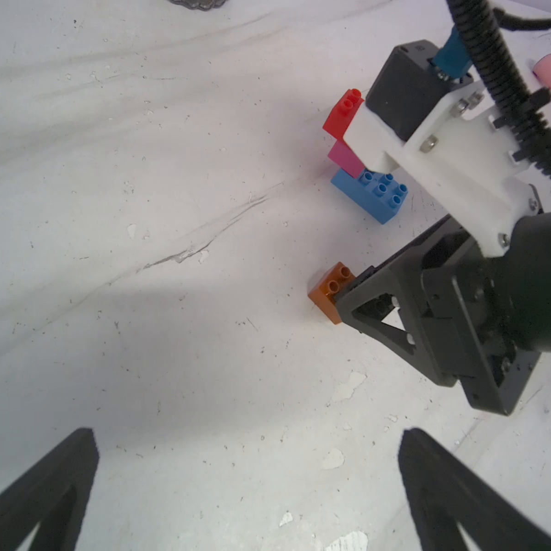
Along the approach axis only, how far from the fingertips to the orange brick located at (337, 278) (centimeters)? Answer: 15.5
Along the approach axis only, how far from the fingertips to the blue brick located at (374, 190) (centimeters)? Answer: 21.4
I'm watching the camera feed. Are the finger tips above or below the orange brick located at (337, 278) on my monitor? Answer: below
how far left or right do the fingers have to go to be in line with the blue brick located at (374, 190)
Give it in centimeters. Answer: 10.9 right
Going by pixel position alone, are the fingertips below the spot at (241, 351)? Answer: yes
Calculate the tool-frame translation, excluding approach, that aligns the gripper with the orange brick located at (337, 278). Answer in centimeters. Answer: 6.8 right and 2.8 down
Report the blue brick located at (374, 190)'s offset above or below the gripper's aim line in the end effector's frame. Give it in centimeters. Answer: 2.4 up
